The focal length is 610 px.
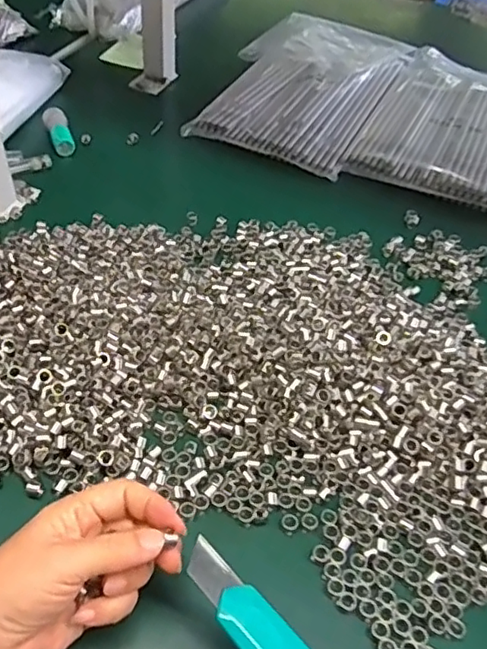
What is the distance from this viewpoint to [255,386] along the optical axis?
0.440 metres

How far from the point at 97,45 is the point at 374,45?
0.384 meters

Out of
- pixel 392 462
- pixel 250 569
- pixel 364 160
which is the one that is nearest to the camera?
pixel 250 569

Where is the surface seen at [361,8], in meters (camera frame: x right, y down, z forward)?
(0.200, -0.536, 1.094)

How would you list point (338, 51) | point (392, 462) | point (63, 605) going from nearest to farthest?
point (63, 605)
point (392, 462)
point (338, 51)

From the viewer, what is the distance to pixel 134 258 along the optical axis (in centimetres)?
54.0

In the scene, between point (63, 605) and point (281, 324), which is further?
point (281, 324)

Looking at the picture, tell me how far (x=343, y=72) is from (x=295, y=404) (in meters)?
0.542

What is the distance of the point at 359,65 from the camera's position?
2.703 ft

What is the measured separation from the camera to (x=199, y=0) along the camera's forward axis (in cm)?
105.0

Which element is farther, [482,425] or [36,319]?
[36,319]

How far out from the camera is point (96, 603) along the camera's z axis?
0.985 feet

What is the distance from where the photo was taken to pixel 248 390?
43.9 cm

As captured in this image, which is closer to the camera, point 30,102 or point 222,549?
point 222,549

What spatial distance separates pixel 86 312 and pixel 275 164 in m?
0.325

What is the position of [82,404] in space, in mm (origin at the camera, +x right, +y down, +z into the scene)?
(-114, 57, 425)

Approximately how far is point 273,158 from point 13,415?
423 millimetres

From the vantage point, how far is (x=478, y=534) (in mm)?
382

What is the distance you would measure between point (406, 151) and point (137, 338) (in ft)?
1.339

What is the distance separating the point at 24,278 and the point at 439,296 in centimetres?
35.6

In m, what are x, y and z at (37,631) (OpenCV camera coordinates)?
(-0.100, 0.148, 0.282)

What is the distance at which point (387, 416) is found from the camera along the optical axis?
16.93 inches

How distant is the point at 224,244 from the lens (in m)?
0.575
